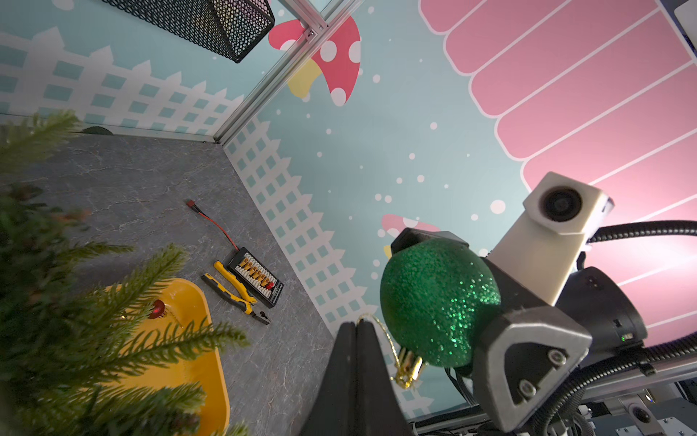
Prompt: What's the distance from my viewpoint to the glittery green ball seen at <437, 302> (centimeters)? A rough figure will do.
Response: Approx. 10 centimeters.

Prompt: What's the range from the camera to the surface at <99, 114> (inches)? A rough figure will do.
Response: Approx. 19 inches.

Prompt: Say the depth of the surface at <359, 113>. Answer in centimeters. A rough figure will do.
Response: Approx. 62 centimeters.

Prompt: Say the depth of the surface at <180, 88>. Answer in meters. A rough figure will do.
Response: Approx. 0.54 meters.

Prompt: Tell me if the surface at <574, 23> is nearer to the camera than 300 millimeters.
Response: No.

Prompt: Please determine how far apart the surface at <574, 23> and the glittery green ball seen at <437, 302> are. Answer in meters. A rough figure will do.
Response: Approx. 0.64 meters.

